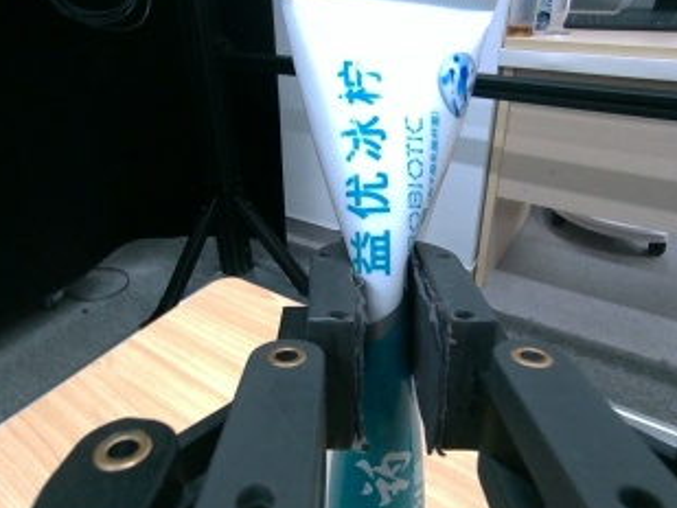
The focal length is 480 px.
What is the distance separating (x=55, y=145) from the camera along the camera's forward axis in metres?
1.241

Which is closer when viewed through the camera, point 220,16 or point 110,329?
point 220,16

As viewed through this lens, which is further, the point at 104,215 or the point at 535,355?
the point at 104,215

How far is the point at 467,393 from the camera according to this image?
0.077m

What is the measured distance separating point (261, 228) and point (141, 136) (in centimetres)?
46.0

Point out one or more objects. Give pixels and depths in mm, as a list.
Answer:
- tube [384,130]: 88 mm

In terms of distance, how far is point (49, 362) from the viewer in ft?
4.108

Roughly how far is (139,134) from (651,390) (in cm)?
153.4

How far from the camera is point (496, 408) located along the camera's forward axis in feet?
0.231

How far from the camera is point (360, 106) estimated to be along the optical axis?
0.285 feet

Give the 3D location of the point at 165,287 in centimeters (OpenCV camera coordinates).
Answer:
(-55.5, 10.9, 152.7)

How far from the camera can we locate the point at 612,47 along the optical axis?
103.0cm

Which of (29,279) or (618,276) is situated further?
(618,276)

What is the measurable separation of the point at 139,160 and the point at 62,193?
24.5 centimetres

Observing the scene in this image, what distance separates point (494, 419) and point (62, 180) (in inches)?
57.56

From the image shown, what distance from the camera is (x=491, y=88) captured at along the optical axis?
2.961 ft

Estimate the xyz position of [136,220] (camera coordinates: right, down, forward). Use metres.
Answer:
(-0.650, -0.109, 1.533)

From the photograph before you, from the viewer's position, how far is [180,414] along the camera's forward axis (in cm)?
38.7
